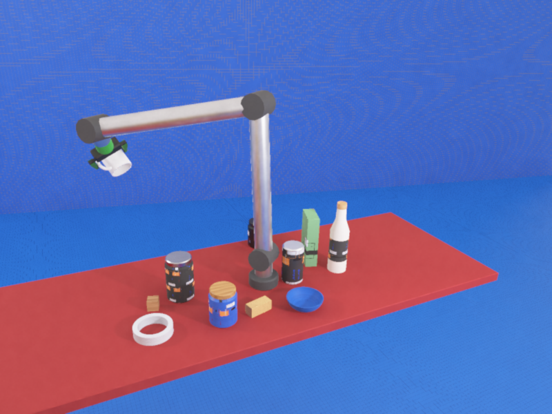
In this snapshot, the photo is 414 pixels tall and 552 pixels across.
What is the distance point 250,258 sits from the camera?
130.6 centimetres

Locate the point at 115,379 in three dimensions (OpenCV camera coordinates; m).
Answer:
(-0.356, 0.382, 0.992)

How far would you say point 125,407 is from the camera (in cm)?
191.1

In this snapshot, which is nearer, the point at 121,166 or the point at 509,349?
the point at 121,166

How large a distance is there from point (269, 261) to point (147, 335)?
0.388 meters

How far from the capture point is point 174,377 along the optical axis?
1.030 meters

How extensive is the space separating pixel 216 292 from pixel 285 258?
0.908ft

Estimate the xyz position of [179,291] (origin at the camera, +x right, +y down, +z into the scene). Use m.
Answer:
(-0.269, 0.234, 1.239)

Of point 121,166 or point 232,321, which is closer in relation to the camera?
point 232,321

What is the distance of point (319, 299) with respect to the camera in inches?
49.60

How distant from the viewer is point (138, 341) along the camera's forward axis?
3.610 feet

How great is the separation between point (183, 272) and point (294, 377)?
1.128 m

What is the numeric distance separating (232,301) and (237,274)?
27.3 centimetres

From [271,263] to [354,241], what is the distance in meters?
0.455

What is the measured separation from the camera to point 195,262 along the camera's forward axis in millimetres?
1474

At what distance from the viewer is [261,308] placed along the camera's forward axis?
122.0cm

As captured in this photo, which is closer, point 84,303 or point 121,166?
point 84,303

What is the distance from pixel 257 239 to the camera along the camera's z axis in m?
1.287

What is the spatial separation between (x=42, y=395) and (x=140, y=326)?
267 millimetres

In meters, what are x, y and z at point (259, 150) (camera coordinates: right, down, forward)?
(-0.045, -0.149, 1.187)

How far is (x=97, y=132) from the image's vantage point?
118.3 centimetres

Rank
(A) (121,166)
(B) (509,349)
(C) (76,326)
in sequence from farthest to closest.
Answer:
(B) (509,349)
(A) (121,166)
(C) (76,326)

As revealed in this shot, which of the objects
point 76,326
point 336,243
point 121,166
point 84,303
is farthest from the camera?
point 121,166
